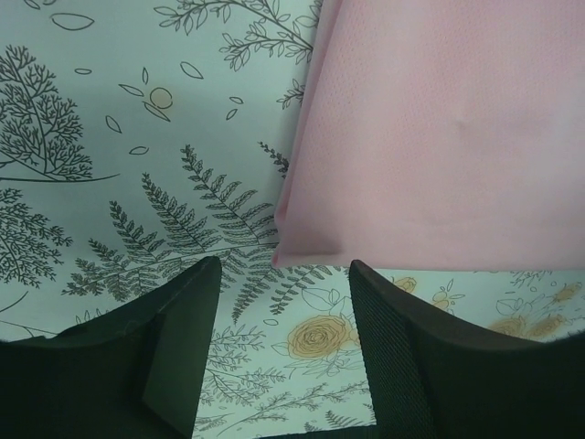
What's the range from the camera to point (339, 252)? Answer: 172mm.
I want to know how far point (366, 117) is from point (77, 297). Answer: 148mm.
Please verify whether the lens is less than 200mm from point (378, 187). Answer: Yes.
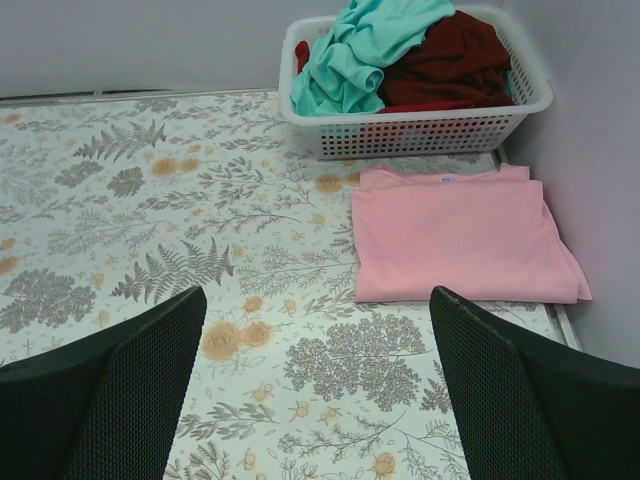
What's the range from the camera to point (201, 311)? Answer: 145mm.
I want to know how far point (46, 447) is from point (250, 413). Answer: 365mm.
Please verify whether the lens is less than 1000mm from point (515, 170). Answer: Yes.
